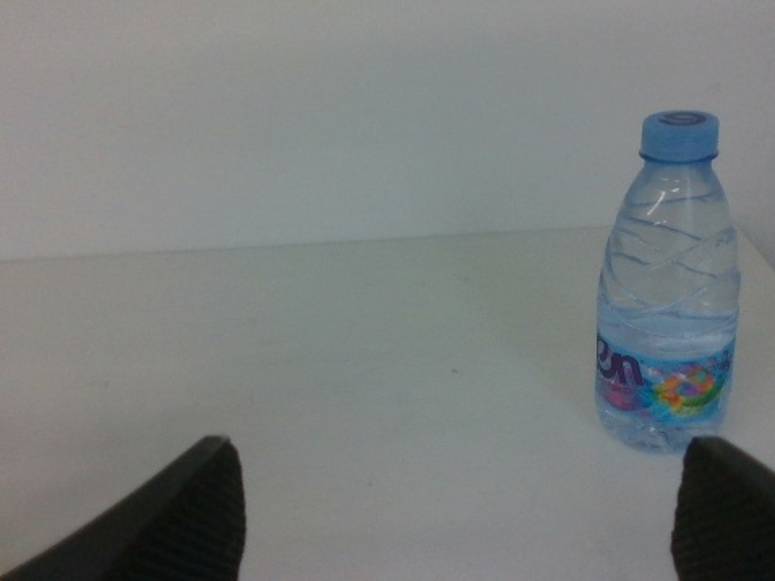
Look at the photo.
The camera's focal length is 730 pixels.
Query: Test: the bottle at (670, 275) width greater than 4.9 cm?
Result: Yes
